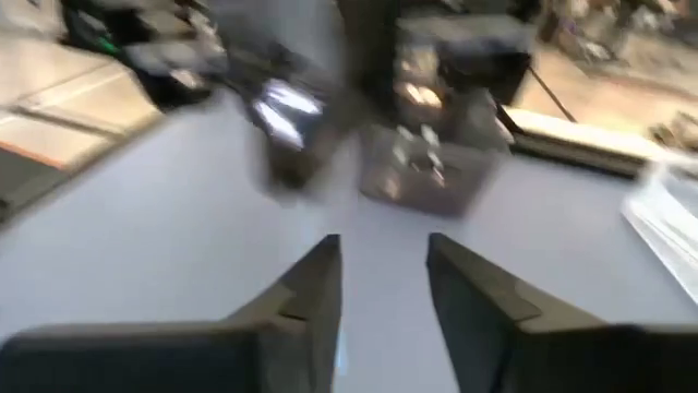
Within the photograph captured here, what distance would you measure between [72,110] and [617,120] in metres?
3.99

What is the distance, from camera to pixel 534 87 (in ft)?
11.28

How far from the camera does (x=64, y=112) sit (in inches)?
70.23

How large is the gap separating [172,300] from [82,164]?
0.20 m

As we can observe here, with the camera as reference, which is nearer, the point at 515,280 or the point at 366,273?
the point at 515,280

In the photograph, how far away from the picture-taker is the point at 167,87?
170 mm

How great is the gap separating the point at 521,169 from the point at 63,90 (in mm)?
2428

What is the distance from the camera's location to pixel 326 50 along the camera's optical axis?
134 millimetres

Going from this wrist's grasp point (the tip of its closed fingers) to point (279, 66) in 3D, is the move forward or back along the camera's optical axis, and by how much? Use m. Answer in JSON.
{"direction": "forward", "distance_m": 0.027}

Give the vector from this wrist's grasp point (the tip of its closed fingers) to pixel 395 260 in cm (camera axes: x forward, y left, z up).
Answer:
(20.1, -3.0, -3.8)

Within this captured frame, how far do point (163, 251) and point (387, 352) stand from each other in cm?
18.7

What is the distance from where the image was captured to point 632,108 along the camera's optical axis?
3.40m

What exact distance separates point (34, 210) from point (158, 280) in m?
0.13

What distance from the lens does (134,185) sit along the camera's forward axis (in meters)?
0.34

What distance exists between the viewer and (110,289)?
0.24 m

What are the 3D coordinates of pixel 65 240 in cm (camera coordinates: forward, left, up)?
(27.2, 21.7, -3.5)

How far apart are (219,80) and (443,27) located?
10.2 centimetres

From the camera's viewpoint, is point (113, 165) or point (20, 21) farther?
point (20, 21)

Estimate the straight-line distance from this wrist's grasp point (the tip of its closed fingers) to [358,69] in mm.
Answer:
71

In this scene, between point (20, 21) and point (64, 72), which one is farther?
point (20, 21)

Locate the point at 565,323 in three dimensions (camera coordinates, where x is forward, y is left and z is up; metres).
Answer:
(0.057, -0.035, -0.021)

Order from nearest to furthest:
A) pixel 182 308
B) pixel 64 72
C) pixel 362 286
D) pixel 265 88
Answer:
pixel 265 88 < pixel 182 308 < pixel 362 286 < pixel 64 72

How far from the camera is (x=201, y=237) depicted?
296 mm

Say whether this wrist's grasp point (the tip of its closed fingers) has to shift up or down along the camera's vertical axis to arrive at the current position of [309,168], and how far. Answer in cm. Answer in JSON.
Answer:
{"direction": "up", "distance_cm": 2.7}

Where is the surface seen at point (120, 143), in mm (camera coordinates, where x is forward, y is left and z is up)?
(383, 246, 56)

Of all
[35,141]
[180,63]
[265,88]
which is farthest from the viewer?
[35,141]

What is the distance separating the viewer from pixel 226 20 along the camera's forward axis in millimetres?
134
